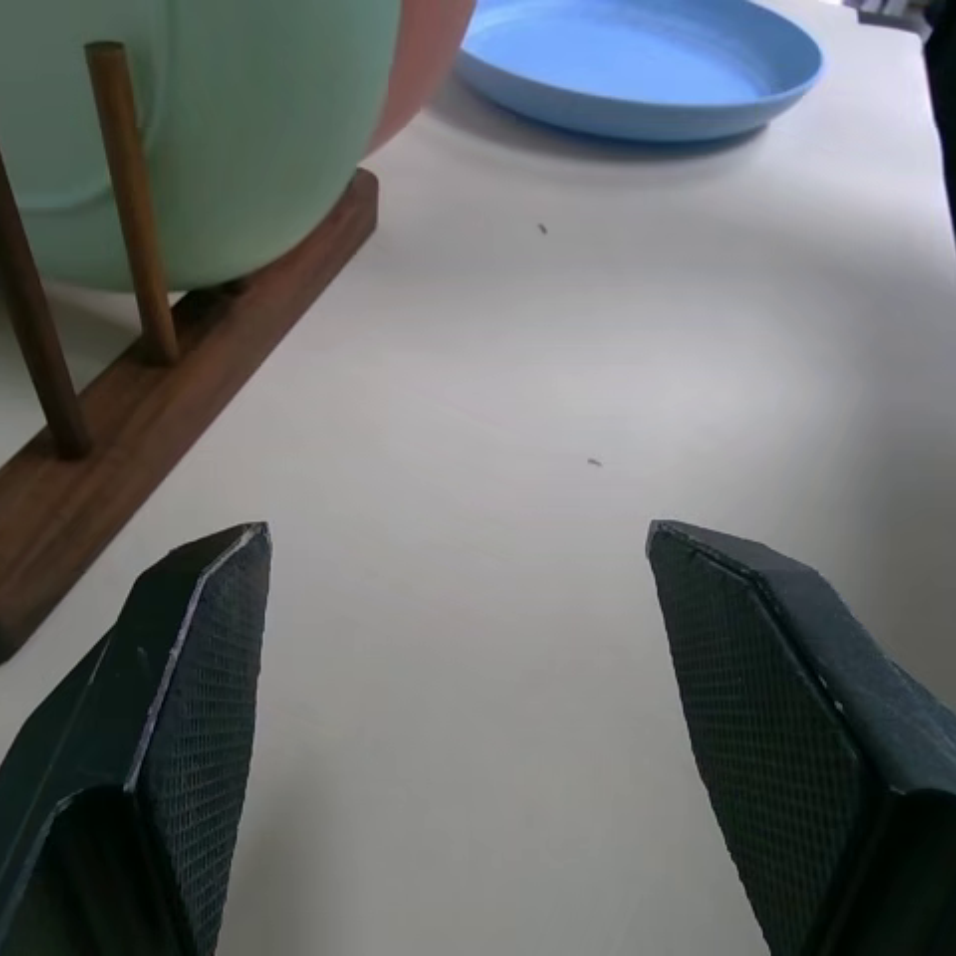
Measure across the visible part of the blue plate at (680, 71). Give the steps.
True size ≈ 17.2 cm
Edges: (459, 71), (819, 71)
Size in the image = 819 − 459 = 360 px
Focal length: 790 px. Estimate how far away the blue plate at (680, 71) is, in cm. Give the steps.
Depth = focal length × true size ÷ size in the image = 790 × 17.2 ÷ 360 = 37.7 cm
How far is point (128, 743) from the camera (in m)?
0.061
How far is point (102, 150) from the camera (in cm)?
17.4
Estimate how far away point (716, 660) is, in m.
0.084
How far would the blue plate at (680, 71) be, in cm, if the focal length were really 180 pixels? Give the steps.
Depth = focal length × true size ÷ size in the image = 180 × 17.2 ÷ 360 = 8.6 cm
